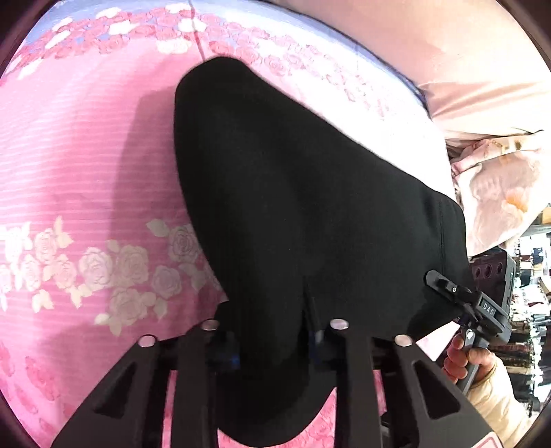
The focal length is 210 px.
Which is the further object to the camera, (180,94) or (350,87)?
(350,87)

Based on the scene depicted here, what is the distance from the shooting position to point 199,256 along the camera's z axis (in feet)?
0.420

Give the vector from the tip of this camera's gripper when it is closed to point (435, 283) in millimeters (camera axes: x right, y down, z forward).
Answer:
(182, 25, 59)

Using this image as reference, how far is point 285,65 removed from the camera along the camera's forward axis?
196mm

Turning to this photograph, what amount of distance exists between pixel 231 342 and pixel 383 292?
0.142 metres

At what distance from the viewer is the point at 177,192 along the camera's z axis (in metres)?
0.126

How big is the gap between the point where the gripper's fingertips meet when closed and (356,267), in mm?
68

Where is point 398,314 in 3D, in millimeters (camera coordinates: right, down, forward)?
(118, 81, 172)

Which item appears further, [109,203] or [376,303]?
[376,303]

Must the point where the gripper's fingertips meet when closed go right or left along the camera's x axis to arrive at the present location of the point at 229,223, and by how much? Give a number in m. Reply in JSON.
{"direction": "left", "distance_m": 0.024}

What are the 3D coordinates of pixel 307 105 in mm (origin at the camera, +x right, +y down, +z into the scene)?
(33, -136, 200)

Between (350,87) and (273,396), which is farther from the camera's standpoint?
(350,87)

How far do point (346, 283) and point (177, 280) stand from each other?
119 millimetres

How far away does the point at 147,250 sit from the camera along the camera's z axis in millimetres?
112

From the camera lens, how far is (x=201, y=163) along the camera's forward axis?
0.108 metres

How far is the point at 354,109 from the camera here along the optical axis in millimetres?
247

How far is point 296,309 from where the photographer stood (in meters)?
0.109

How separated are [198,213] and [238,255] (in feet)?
0.105

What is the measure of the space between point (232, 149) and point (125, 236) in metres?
0.084

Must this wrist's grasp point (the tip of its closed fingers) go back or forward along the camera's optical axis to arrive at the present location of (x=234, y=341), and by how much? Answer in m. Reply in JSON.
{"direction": "back", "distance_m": 0.052}

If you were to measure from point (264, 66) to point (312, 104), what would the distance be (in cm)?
7.0

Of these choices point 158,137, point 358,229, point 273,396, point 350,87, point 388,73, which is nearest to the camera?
point 273,396

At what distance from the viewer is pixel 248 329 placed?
0.100 meters

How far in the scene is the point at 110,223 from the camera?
3.99 inches

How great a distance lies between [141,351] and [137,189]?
97 millimetres

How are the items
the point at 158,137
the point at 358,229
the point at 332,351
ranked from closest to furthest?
the point at 332,351, the point at 158,137, the point at 358,229

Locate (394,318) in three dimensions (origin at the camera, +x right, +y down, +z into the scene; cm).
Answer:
(11.3, 8.3, 17.0)
